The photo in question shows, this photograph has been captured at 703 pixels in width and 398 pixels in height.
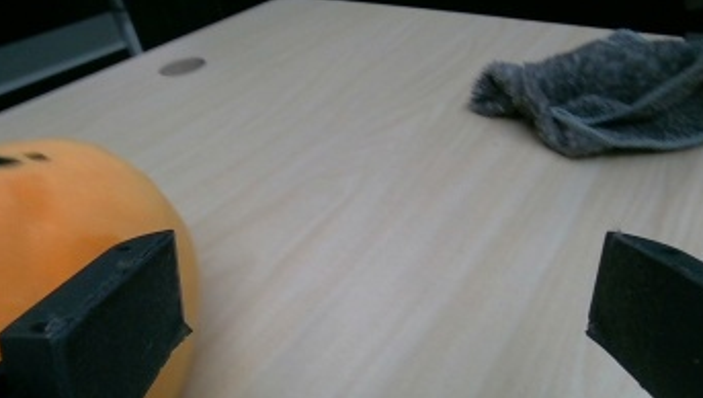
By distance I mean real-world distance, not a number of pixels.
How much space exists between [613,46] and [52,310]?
35.5cm

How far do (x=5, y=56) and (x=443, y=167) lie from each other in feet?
6.86

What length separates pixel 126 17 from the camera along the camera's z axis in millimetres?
1891

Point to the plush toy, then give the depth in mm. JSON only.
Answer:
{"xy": [23, 239], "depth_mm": 115}

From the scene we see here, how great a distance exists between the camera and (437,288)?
21.3 centimetres

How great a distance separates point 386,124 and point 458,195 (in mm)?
99

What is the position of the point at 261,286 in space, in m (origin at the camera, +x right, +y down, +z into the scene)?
(-0.046, 0.044, 0.225)

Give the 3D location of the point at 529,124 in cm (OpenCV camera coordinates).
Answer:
(12.7, -5.3, 32.1)

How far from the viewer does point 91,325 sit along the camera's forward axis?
6.1 cm

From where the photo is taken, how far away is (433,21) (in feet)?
1.67

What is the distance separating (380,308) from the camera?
0.21 meters

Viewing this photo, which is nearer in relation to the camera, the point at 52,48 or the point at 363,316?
the point at 363,316

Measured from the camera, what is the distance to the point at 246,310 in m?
0.21

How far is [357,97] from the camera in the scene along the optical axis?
38.0 centimetres

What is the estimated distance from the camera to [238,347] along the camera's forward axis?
19.7cm

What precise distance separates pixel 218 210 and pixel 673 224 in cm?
25.4

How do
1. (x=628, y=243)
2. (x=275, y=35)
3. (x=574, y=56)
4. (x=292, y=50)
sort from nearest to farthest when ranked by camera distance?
(x=628, y=243) → (x=574, y=56) → (x=292, y=50) → (x=275, y=35)

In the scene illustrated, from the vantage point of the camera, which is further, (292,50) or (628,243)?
(292,50)
